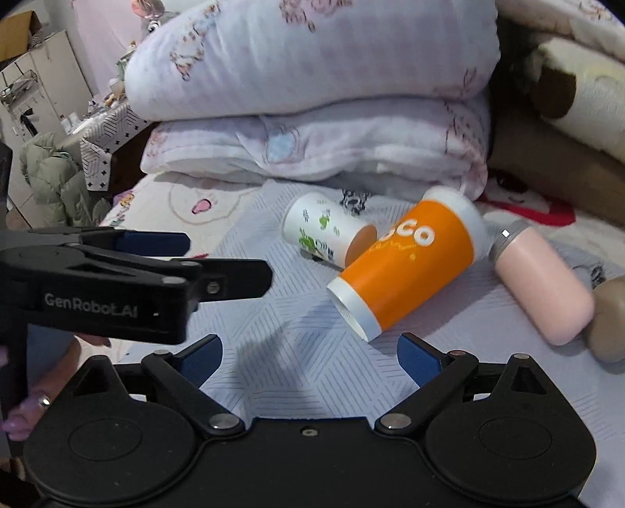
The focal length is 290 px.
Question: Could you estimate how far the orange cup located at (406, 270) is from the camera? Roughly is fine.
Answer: About 22 cm

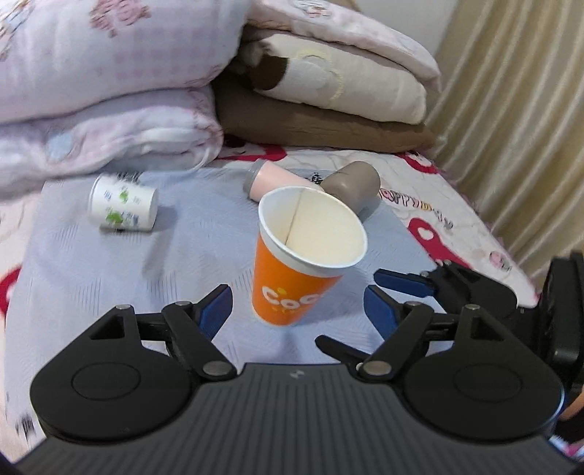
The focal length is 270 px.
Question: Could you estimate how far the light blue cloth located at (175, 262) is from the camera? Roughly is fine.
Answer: About 30 cm

